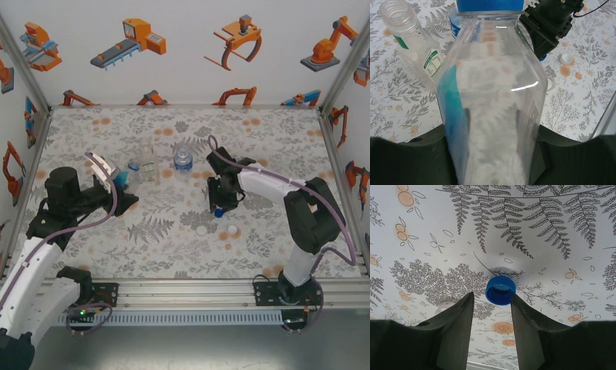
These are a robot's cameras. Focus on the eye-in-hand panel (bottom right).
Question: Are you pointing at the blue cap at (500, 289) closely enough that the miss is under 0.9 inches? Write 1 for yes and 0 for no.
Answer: 1

